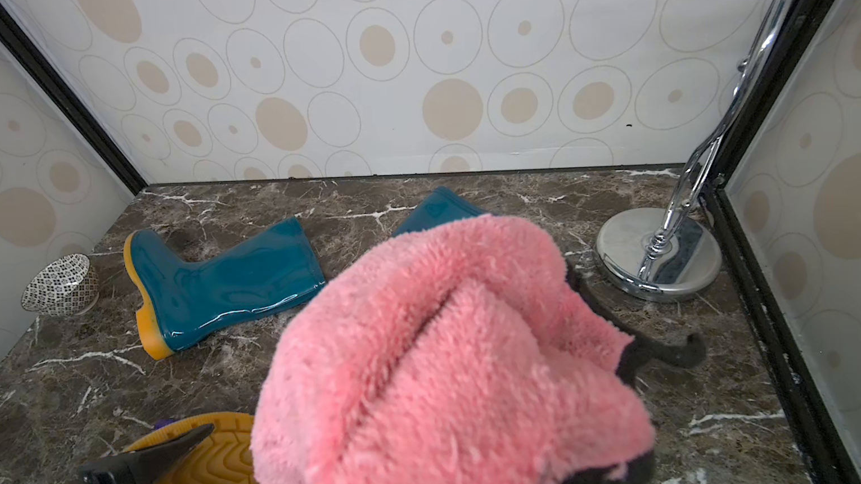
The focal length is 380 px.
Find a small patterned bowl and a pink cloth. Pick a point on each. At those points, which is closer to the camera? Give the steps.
Small patterned bowl: at (62, 290), depth ≈ 63.4 cm
Pink cloth: at (444, 393), depth ≈ 6.4 cm
Depths: 6.4 < 63.4
Closer to the camera: pink cloth
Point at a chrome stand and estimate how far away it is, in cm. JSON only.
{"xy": [658, 250], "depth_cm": 49.6}
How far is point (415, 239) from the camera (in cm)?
8.1
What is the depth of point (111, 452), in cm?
50.5
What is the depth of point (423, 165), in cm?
74.9
